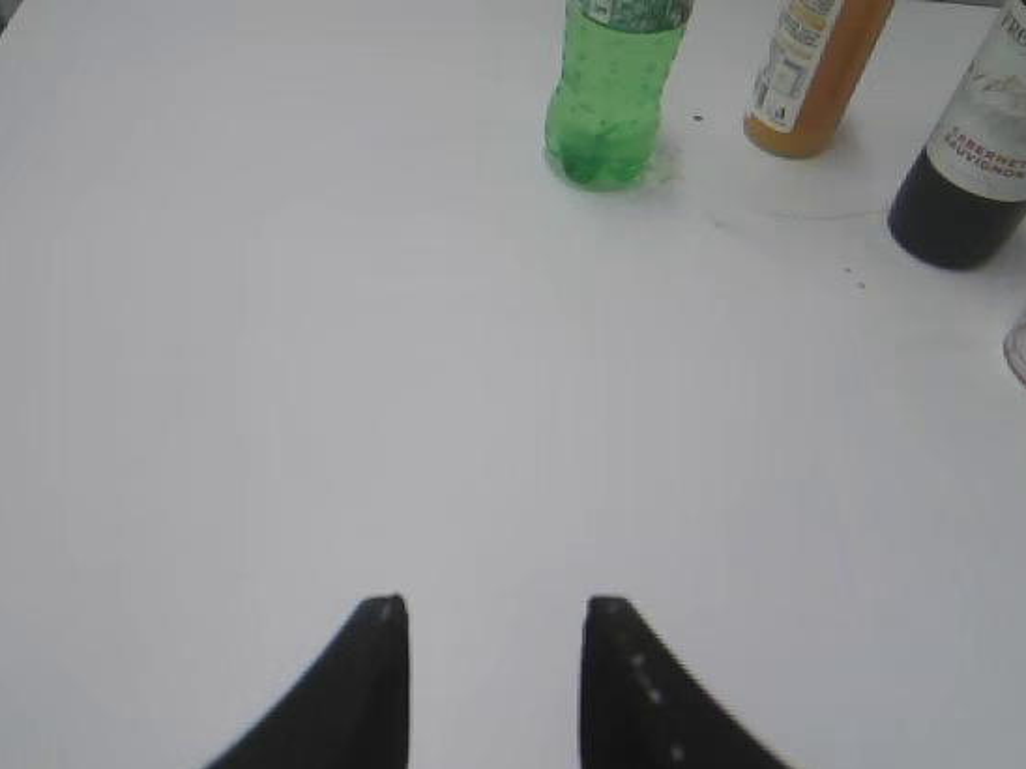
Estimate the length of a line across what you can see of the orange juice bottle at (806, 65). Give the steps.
Real span ≈ 4.6 cm
Edges: (770, 49), (854, 87)
Apparent span = √((854 - 770)² + (87 - 49)²) = 92 px
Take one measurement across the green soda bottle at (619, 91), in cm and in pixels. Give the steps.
Real span ≈ 5.0 cm
Edges: (558, 81), (661, 99)
Apparent span = √((661 - 558)² + (99 - 81)²) = 105 px
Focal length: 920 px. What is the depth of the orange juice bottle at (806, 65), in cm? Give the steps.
Depth = focal length · real span / apparent span = 920 · 4.6 / 92 = 46.0 cm
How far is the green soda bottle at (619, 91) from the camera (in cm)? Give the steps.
Depth = focal length · real span / apparent span = 920 · 5.0 / 105 = 43.8 cm
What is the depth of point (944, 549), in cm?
35.5
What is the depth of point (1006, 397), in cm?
40.8
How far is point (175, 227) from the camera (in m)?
0.439
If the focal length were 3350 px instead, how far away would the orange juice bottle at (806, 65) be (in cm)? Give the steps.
Depth = focal length · real span / apparent span = 3350 · 4.6 / 92 = 167.5 cm
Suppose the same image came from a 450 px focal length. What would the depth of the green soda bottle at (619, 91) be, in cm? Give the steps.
Depth = focal length · real span / apparent span = 450 · 5.0 / 105 = 21.4 cm
